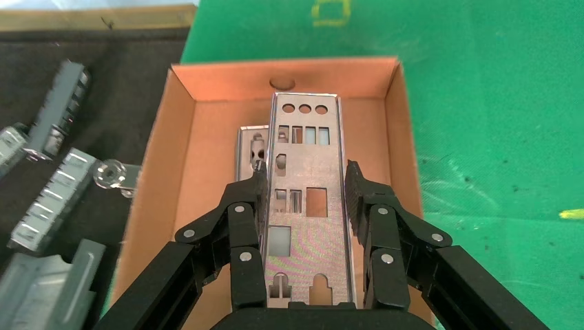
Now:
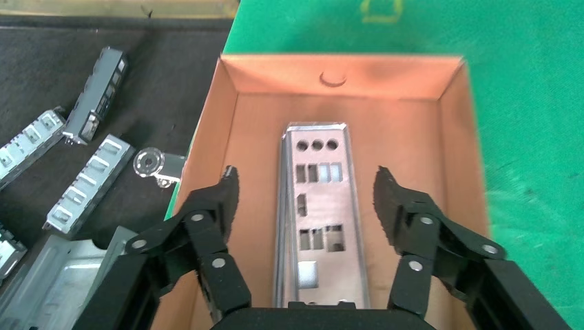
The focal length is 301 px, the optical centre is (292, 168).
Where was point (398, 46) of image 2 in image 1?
[346, 48]
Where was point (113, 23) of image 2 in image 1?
[73, 36]
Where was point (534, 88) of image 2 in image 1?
[470, 82]
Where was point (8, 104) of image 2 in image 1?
out of view
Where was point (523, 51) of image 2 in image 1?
[460, 49]
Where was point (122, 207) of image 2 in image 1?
[90, 219]
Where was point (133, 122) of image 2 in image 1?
[99, 135]
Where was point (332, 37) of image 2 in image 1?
[284, 43]
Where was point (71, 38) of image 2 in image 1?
[30, 53]
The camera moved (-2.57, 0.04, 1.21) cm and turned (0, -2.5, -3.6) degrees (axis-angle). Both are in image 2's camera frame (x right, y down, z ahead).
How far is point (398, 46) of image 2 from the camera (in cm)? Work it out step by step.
Match in image 1: (346, 48)
Lens distortion: small
With the camera's turn undone = (346, 48) rotated by (0, 2.5, 3.6) degrees = (367, 51)
Parallax in x = 367 − 398 = -31 px
Pixels from centre = 367 − 292 = 75 px
Depth = (focal length × move right − pixels from centre × move ahead) / parallax = (301 × (-2.57) − 75 × 1.21) / (-31) = (-773.57 − 90.75) / (-31) = -864.32 / (-31) = 27.9 cm
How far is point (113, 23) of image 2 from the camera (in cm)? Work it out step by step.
Match in image 1: (73, 36)
Lens distortion: small
With the camera's turn undone = (73, 36) rotated by (0, 2.5, 3.6) degrees = (101, 27)
Parallax in x = 101 − 113 = -12 px
Pixels from centre = 101 − 292 = -191 px
Depth = (focal length × move right − pixels from centre × move ahead) / parallax = (301 × (-2.57) − (-191) × 1.21) / (-12) = (-773.57 − (-231.11)) / (-12) = -542.46 / (-12) = 45.2 cm
